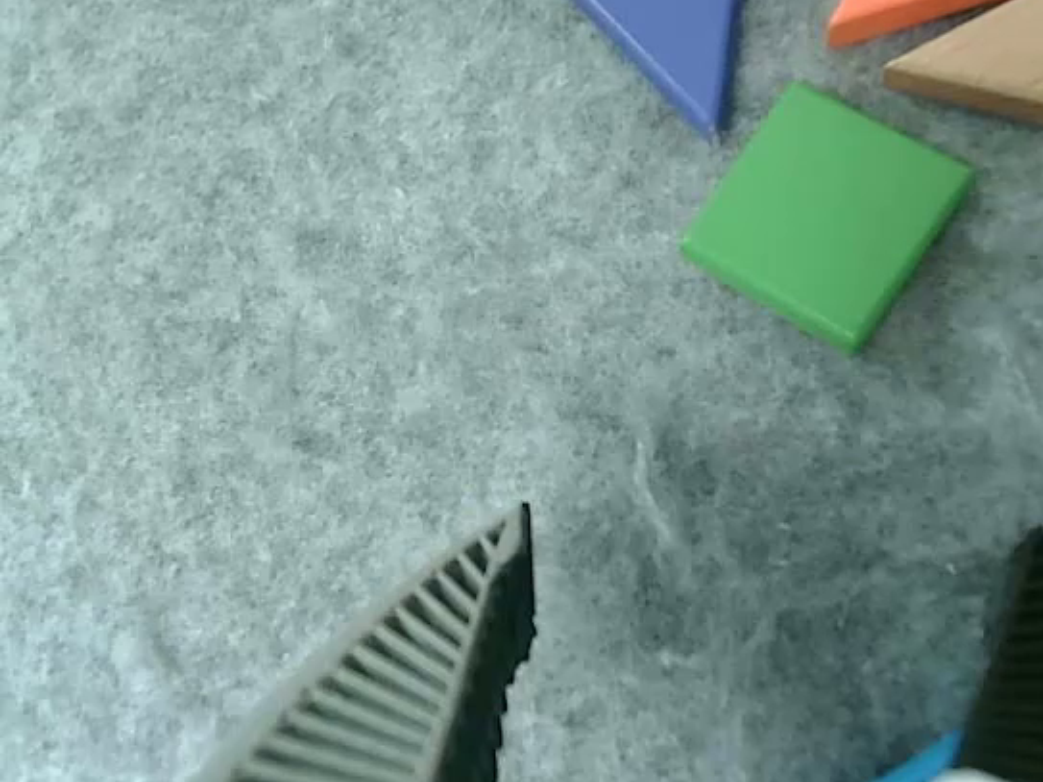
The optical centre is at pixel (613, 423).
Operator: quick one: x, y, z of the green square from the camera in meters? axes x right, y down, z forward.
Robot: [0.035, -0.035, 0.143]
